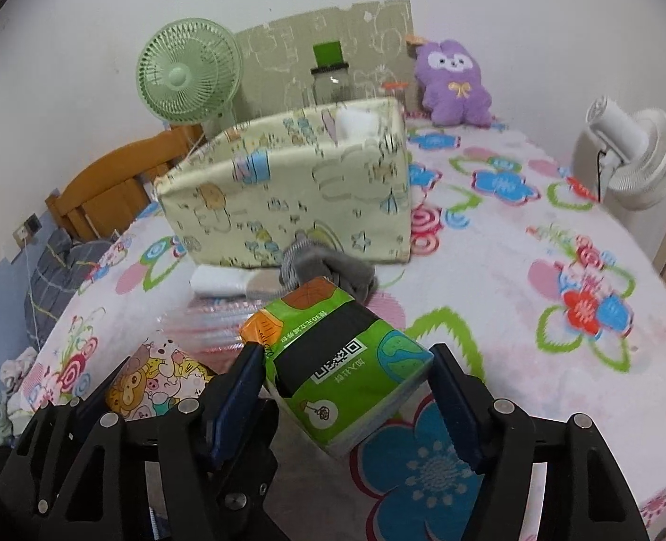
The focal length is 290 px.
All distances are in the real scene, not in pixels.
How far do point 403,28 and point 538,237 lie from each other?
0.553 metres

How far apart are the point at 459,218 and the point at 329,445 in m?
0.224

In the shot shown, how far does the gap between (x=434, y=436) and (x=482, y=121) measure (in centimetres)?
53.0

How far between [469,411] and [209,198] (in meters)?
0.205

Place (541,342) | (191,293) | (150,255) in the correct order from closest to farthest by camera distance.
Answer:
(541,342) → (191,293) → (150,255)

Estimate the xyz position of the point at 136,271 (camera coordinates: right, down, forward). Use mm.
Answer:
(-247, 1, 305)

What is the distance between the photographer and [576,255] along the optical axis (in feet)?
0.582

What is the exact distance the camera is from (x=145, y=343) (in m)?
0.121

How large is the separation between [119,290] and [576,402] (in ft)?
1.425

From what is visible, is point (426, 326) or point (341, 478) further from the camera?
point (426, 326)

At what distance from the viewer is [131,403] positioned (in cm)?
10.0

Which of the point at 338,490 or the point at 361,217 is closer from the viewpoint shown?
the point at 338,490

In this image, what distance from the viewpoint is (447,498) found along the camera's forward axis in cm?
9.4

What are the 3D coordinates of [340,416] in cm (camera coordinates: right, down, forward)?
(0.2, 4.7, 8.6)

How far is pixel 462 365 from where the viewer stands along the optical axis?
0.475ft

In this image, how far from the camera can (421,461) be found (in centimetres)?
11.1

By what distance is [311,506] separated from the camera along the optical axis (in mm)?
105

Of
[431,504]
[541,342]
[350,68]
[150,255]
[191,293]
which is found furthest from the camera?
[350,68]

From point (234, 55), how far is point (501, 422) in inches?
21.98

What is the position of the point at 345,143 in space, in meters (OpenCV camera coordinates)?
(0.007, -0.074, 0.158)

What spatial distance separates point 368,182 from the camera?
17.1 centimetres

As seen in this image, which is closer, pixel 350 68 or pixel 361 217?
pixel 361 217

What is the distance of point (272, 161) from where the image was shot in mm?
170
